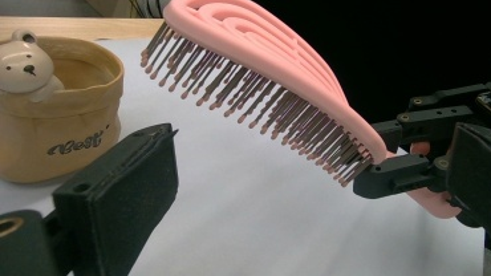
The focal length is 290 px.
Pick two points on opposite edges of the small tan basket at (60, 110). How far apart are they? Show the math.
Physical span ~ 9.8 cm
Edge pixels: (62, 37), (62, 174)
Apparent span = 174 - 37 = 137 px
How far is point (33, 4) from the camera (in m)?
1.406
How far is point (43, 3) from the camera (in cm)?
144.4
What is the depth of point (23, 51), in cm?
14.7
